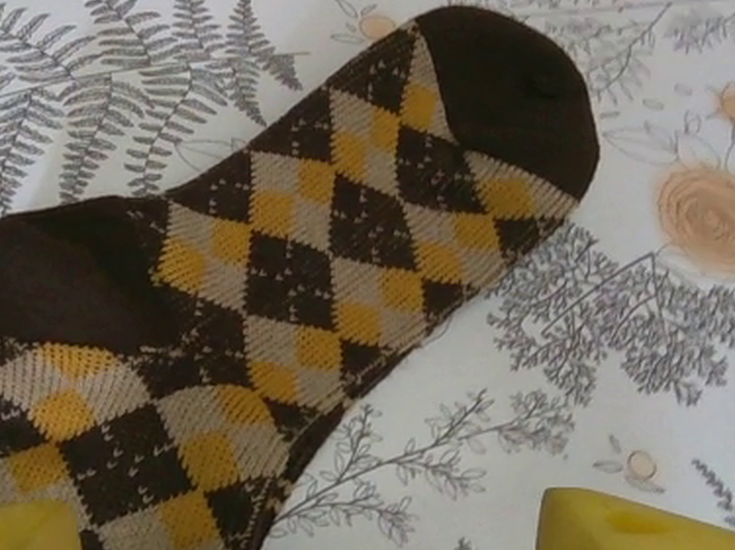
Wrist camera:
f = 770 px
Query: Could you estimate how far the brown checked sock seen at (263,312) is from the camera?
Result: 7.7 inches
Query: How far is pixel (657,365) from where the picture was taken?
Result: 9.0 inches
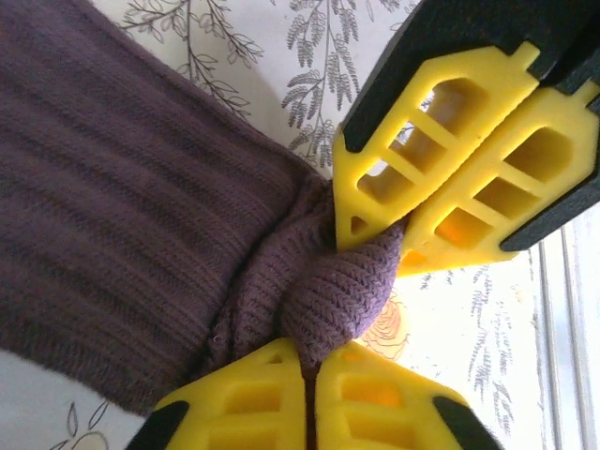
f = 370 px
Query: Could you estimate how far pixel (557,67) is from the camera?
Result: 2.6 inches
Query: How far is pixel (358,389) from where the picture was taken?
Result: 2.7 inches
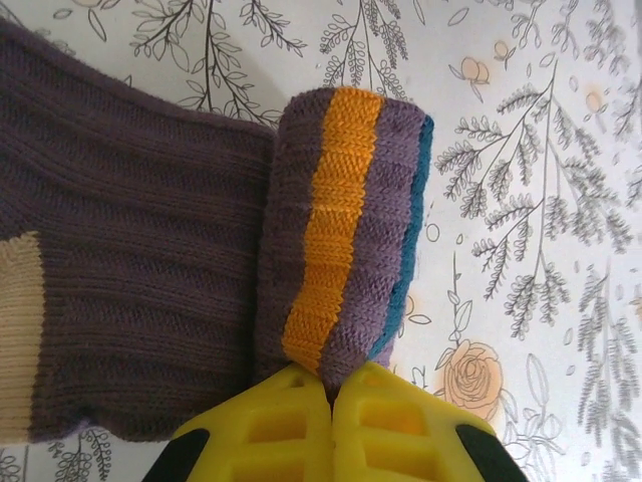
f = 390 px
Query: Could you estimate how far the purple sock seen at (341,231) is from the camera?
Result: 3.1 inches
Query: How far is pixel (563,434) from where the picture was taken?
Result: 5.9 inches
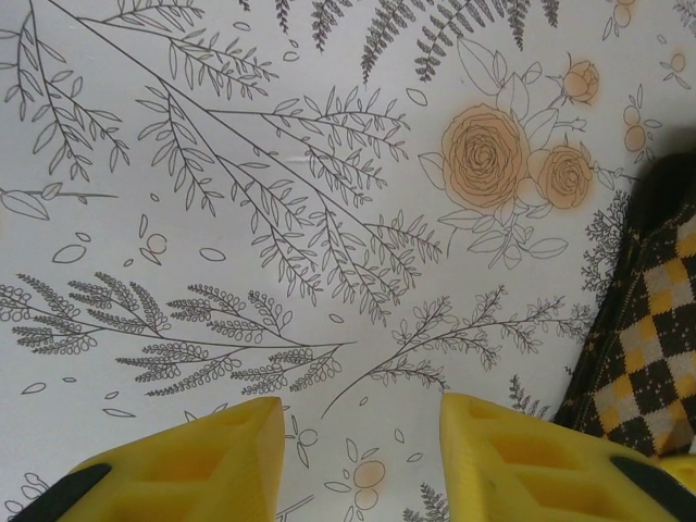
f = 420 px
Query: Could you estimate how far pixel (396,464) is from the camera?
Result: 6.5 inches
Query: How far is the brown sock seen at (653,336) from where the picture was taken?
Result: 7.5 inches
